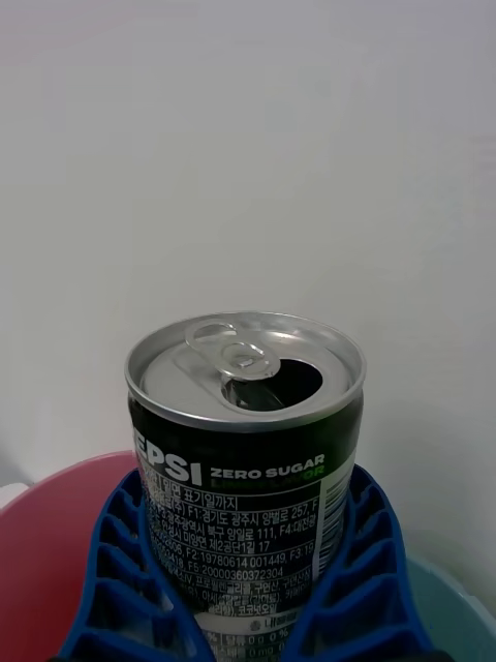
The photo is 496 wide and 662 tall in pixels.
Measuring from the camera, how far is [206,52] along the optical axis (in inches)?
6.92

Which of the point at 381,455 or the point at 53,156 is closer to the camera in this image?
the point at 381,455

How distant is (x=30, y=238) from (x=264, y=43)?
0.26 meters

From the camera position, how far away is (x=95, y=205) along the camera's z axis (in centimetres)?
26.5

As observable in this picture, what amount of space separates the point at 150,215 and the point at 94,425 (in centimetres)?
25.5

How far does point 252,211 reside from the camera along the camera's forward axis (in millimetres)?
194

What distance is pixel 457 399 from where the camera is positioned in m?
0.17

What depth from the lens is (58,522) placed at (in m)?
0.32

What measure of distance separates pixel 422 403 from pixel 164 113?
0.610ft

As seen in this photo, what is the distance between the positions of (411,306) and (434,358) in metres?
0.02

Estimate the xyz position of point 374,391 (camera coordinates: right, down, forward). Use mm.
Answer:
(62, 27, 192)

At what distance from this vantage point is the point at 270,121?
17.1 centimetres

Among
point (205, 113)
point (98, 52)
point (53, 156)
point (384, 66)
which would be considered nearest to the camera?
point (384, 66)

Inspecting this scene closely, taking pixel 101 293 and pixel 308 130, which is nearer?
pixel 308 130

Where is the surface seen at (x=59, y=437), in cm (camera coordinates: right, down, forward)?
(-21.7, 12.1, 47.5)

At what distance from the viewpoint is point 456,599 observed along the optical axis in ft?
0.58

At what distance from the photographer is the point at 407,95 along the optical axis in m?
0.14
